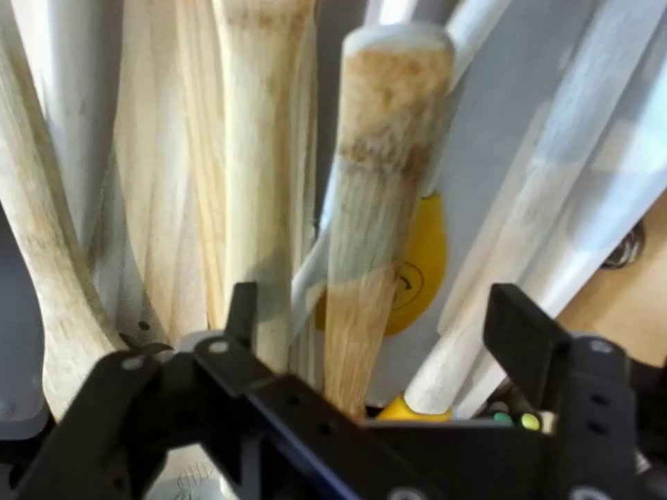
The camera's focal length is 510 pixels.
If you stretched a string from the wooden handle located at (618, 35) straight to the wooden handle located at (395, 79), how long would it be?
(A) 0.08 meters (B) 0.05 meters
A
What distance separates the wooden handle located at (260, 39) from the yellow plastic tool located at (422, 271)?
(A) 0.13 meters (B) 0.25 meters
A
